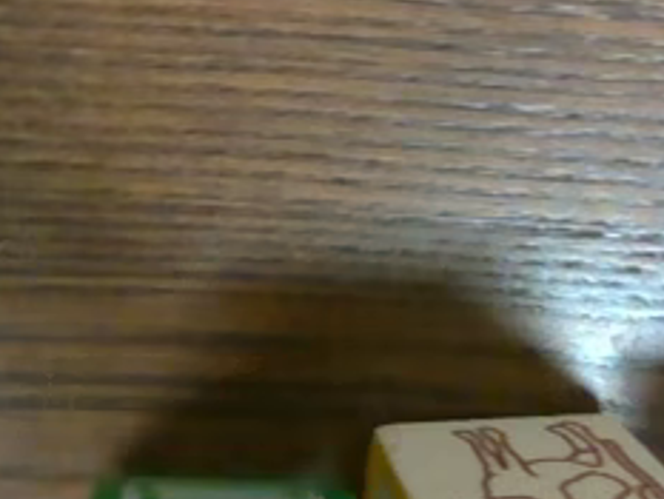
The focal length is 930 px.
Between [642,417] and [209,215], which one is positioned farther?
[642,417]

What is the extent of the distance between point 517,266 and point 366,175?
0.070 ft

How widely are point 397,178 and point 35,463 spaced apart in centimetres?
5.3

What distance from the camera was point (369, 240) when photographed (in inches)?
4.10

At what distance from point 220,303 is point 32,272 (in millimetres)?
21

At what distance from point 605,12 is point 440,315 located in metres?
0.04

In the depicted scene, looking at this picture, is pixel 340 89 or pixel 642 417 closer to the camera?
pixel 340 89

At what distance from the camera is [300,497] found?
0.10 meters

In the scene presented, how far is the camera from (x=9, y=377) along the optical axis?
0.10 m

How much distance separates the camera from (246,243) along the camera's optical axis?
10.1 centimetres

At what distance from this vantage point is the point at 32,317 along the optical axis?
0.320 feet

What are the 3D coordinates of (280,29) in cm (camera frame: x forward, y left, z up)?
(9.3, 0.5, 2.2)

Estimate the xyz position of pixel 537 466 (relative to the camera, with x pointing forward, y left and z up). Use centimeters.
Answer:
(10.5, -2.2, -2.4)

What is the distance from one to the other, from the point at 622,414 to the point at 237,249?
0.177ft

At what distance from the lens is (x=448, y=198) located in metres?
0.10

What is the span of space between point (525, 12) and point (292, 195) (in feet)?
0.10

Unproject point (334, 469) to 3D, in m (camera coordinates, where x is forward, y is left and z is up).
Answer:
(0.113, 0.000, -0.027)

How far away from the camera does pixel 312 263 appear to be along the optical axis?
103mm

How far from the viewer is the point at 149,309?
0.10m

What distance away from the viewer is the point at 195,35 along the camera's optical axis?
0.09 m
